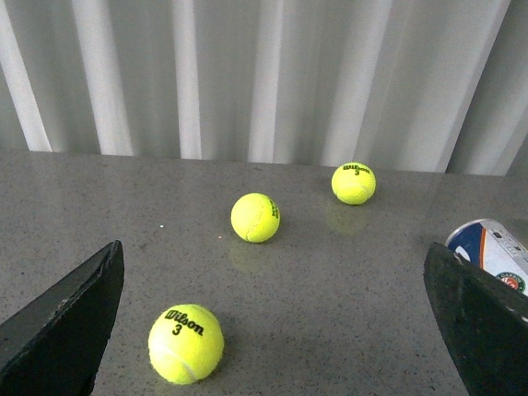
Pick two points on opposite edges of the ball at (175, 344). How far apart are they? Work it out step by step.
Real span ≈ 6.6 cm
Opposite edges: (148, 344), (223, 344)
Span in the image = 223 − 148 = 75 px
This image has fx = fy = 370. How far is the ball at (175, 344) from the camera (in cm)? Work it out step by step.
Depth = focal length × real span ÷ span in the image = 370 × 6.6 ÷ 75 = 32.6 cm
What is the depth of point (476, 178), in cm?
71.1
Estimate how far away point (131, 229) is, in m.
0.517
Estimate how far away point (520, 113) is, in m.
0.627
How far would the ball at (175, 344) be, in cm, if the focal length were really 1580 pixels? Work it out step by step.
Depth = focal length × real span ÷ span in the image = 1580 × 6.6 ÷ 75 = 139.0 cm
